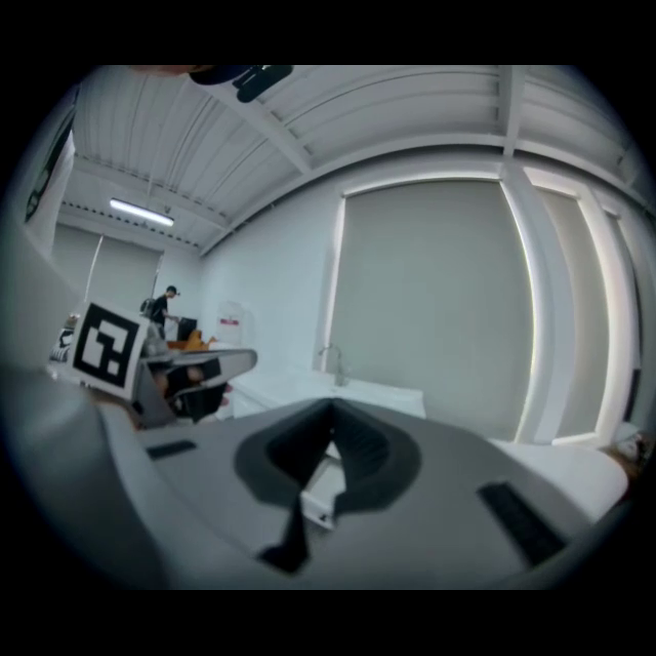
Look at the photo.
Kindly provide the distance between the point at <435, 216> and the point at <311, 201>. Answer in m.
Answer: 1.202 m.
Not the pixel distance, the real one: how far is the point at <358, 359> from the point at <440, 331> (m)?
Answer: 0.605 m.
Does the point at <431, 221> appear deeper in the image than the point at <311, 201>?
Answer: No.
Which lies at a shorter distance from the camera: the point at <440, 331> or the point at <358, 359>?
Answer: The point at <440, 331>.
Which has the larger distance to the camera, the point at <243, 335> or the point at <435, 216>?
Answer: The point at <243, 335>.
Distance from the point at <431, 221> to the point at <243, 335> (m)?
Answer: 2.163 m.
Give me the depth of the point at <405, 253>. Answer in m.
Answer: 1.025 m.
